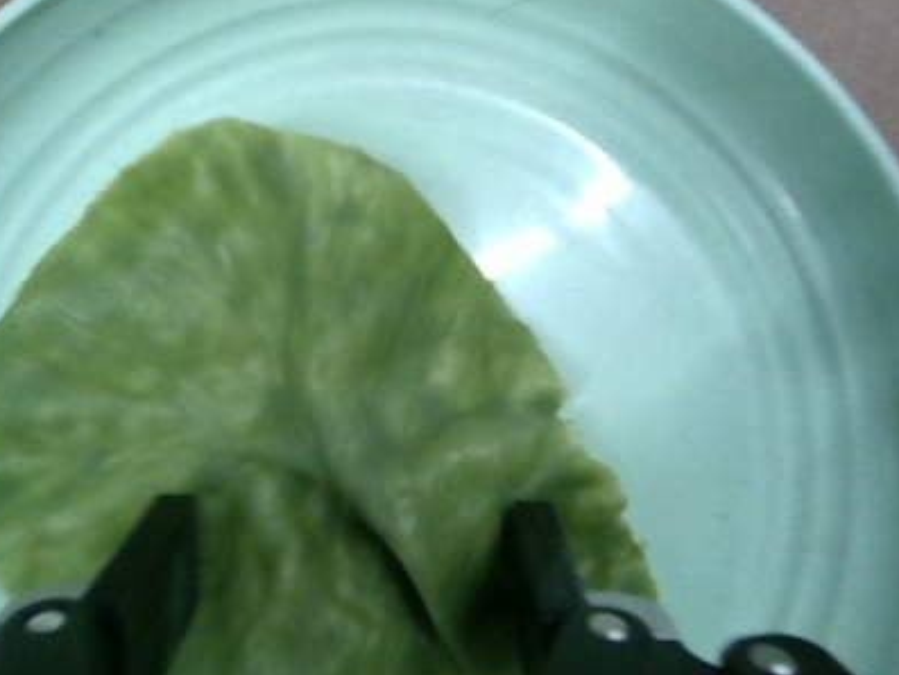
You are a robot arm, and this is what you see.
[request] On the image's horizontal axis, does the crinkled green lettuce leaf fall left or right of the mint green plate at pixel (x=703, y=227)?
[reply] left
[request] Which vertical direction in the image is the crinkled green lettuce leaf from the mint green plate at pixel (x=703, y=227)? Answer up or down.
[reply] down
